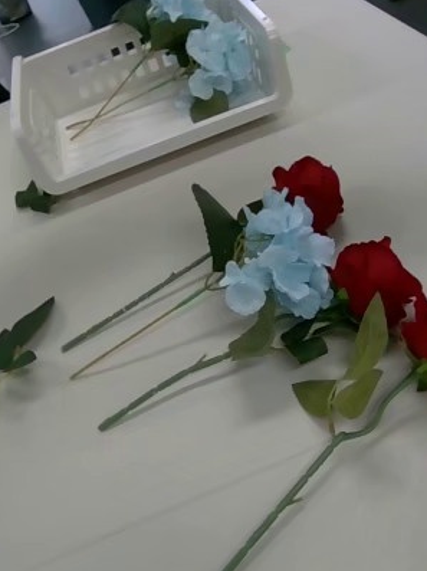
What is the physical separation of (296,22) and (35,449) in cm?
81.5

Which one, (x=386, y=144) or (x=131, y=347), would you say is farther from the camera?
(x=386, y=144)

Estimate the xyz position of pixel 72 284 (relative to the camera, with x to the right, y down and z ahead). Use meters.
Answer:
(-0.164, -0.002, 0.660)

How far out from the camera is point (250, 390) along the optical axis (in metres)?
0.502

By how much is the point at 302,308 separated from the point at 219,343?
102 mm

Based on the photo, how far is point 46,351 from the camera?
23.61 inches

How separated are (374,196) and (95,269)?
1.084 ft

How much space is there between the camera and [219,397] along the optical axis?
0.506 meters

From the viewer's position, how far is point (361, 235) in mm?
592

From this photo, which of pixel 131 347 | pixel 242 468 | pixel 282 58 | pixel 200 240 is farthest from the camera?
pixel 282 58

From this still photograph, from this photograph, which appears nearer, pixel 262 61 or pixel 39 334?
pixel 39 334

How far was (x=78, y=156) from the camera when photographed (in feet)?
2.730

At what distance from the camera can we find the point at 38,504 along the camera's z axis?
0.484m

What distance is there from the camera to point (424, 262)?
54.5cm

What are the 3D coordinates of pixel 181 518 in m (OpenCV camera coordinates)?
(-0.024, 0.179, 0.444)

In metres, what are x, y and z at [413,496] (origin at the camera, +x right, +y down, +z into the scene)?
(0.143, 0.151, 0.410)

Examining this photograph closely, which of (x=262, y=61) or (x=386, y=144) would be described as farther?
(x=262, y=61)

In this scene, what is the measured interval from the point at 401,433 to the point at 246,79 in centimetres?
54.3

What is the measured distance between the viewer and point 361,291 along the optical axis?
0.483 m

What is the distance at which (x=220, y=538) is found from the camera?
42.7 cm

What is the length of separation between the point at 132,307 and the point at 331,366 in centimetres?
22.4

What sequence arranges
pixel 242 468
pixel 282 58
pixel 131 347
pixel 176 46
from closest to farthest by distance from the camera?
1. pixel 242 468
2. pixel 131 347
3. pixel 282 58
4. pixel 176 46

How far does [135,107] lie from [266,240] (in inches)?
19.52
